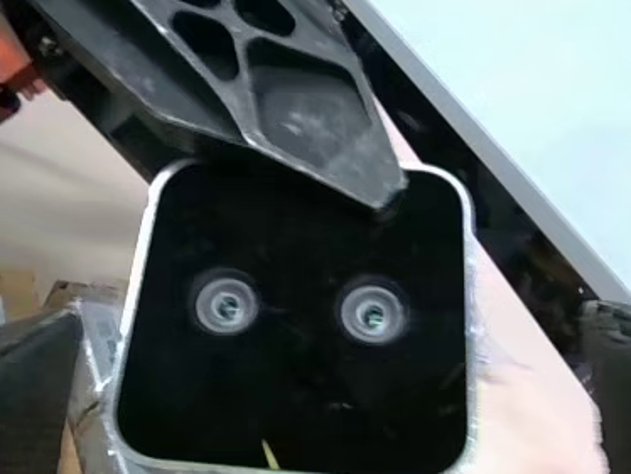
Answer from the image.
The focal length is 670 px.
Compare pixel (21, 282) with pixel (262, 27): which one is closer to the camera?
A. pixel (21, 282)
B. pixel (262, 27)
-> B
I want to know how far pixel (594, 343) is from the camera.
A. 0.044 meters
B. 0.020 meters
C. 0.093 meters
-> C
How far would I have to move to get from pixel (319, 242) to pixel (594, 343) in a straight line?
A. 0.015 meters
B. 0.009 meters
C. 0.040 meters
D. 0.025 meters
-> C
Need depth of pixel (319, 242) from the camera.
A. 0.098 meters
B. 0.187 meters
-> A
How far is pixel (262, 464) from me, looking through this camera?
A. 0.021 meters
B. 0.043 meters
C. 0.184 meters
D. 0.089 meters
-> D
